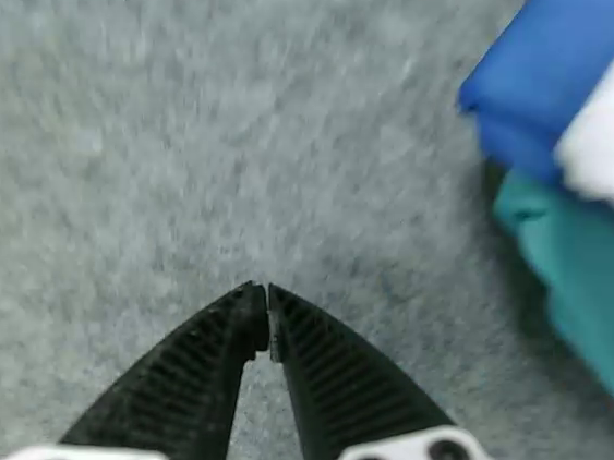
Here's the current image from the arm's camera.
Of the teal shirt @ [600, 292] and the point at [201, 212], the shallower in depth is the teal shirt @ [600, 292].
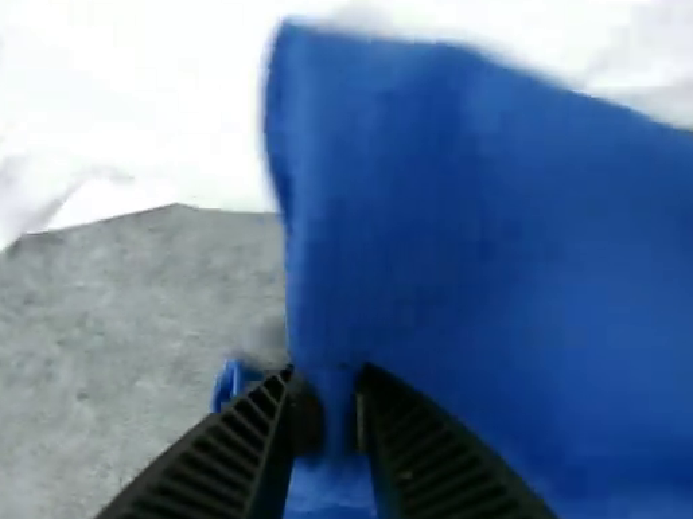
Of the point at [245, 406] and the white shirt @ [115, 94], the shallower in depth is the point at [245, 406].
